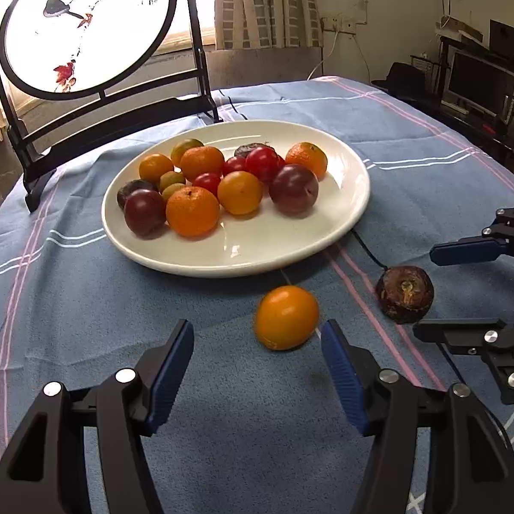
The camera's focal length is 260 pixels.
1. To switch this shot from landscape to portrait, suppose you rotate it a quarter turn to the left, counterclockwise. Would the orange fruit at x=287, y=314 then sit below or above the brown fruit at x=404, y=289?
Below.
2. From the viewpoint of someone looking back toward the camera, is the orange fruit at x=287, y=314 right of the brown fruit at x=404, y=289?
Yes.
